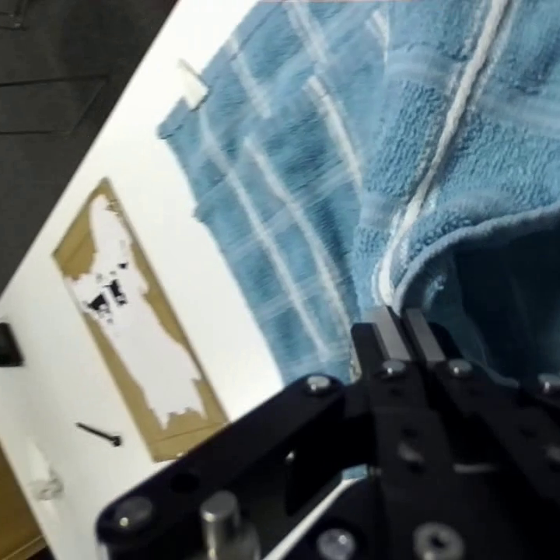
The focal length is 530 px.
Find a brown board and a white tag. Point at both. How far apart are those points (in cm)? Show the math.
Brown board: at (118, 296), depth ~ 58.6 cm
White tag: at (194, 88), depth ~ 39.3 cm
Offset across the image ~ 20.0 cm
Depth offset = 58.6 - 39.3 = 19.3 cm
Total distance = sqrt(offset across the image**2 + depth offset**2) = sqrt(20.0**2 + 19.3**2) = 27.8 cm
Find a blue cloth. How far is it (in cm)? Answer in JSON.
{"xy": [505, 160], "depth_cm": 18.5}
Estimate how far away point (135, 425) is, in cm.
66.6
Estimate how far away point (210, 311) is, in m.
0.475
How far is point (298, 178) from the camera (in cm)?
33.3
